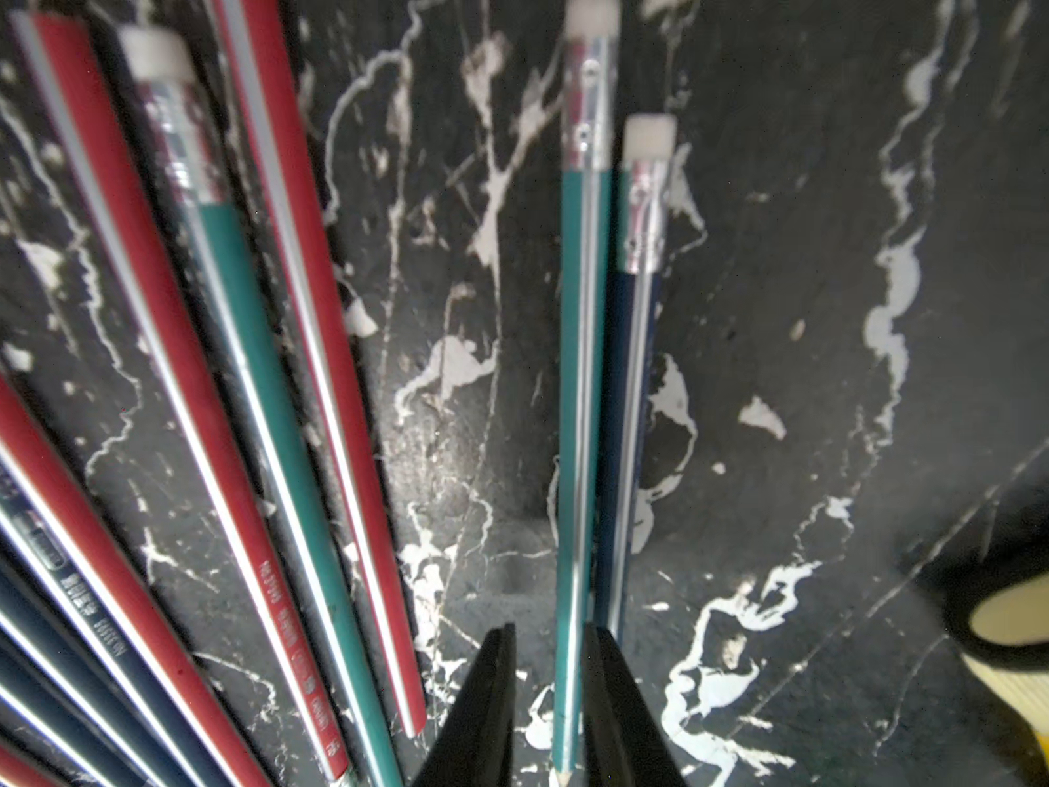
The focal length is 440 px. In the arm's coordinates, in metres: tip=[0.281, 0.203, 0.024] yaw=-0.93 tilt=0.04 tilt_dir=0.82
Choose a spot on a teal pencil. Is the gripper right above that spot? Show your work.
Teal pencil: at (156, 53)
Spot straight below the gripper: (553, 617)
Gap right in the image: about -0.055 m
Gap up in the image: about 0.101 m
Image right, in the arm's axes = (cos(yaw), sin(yaw)) = (cos(-0.93), sin(-0.93)) = (0.598, -0.802)
Image up, in the arm's axes = (-sin(yaw), cos(yaw)) = (0.802, 0.598)
Move = gap right * image right + gap up * image up = -0.055 * (0.598, -0.802) + 0.101 * (0.802, 0.598) = (0.048, 0.105) m
New position = tip + move = (0.281, 0.203) + (0.048, 0.105) = (0.329, 0.308) m
Distance to move = sqrt(0.048^2 + 0.105^2) = 0.115 m
Lined up (within 0.02 m)? 0.115 >= 0.02, so no
